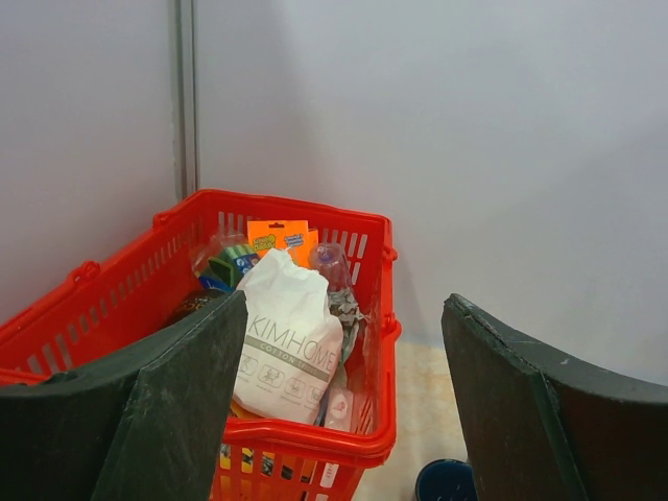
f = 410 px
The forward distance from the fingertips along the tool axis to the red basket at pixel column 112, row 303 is 157 mm.
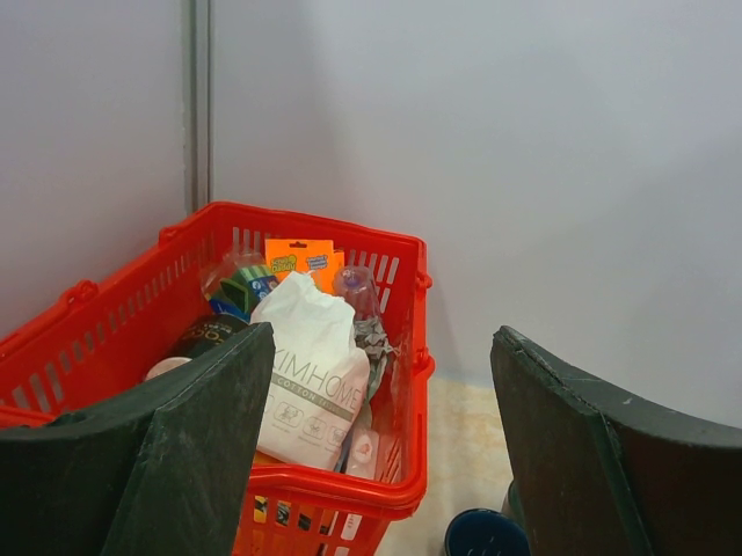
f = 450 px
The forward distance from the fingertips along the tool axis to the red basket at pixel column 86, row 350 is 126 mm.
